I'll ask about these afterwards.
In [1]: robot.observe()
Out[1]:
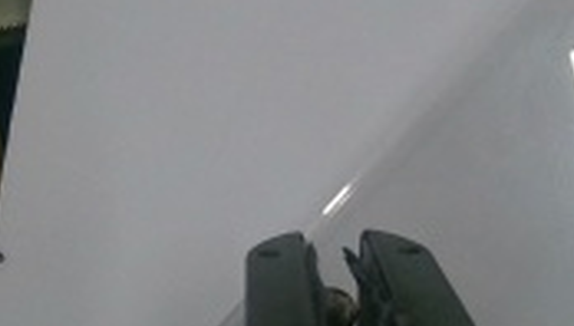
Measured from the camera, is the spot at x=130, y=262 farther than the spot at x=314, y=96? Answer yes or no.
no

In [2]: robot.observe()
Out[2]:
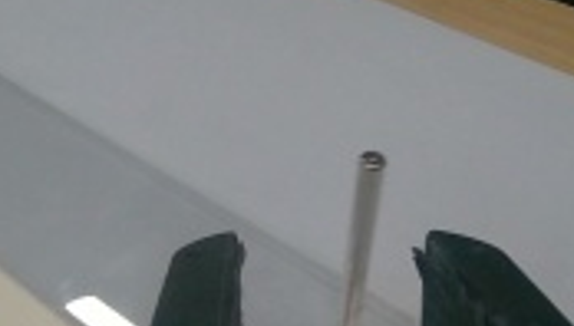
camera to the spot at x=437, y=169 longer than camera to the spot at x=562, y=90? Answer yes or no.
no

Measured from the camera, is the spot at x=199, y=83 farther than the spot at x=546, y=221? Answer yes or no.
yes

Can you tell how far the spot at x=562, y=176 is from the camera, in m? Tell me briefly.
About 0.270 m.

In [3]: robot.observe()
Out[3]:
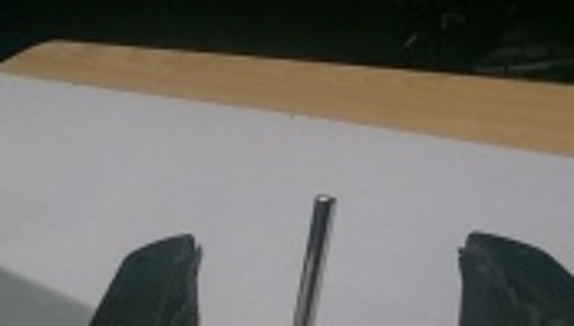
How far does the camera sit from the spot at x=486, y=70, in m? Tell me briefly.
It's 1.899 m away.

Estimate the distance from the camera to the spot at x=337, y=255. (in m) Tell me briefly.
I'd say 0.275 m.

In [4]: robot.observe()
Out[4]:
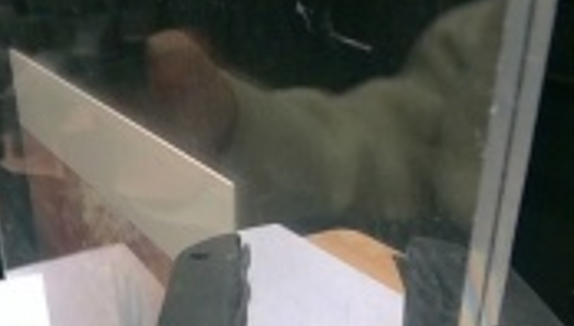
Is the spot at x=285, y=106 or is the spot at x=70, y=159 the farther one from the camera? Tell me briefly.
That would be the spot at x=70, y=159.

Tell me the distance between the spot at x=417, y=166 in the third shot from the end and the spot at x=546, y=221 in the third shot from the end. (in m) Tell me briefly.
It comes to 0.050 m.

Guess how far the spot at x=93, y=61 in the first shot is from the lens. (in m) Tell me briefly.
Depth: 0.160 m.

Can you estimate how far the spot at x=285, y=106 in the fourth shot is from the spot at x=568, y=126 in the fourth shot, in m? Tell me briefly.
About 1.705 m, straight-line.

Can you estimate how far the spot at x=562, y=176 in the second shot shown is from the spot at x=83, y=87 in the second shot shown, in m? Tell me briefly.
That's roughly 0.193 m.

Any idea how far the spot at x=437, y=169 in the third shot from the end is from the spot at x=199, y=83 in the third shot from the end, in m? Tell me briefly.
Roughly 0.106 m.

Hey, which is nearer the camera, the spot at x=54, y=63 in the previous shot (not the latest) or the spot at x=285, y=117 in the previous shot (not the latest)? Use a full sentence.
The closer one is the spot at x=285, y=117 in the previous shot (not the latest).

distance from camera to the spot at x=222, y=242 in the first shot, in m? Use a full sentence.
The camera is 0.134 m from the spot at x=222, y=242 in the first shot.

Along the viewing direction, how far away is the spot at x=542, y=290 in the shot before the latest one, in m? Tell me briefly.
0.082 m or so.

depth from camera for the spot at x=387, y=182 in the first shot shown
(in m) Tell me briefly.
0.140 m or so.

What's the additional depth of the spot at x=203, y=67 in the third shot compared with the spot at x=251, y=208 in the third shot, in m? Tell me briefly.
Something like 0.219 m.

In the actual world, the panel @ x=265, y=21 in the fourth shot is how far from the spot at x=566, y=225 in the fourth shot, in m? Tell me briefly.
Estimated: 1.762 m.

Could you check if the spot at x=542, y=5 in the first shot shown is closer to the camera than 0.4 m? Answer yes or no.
yes

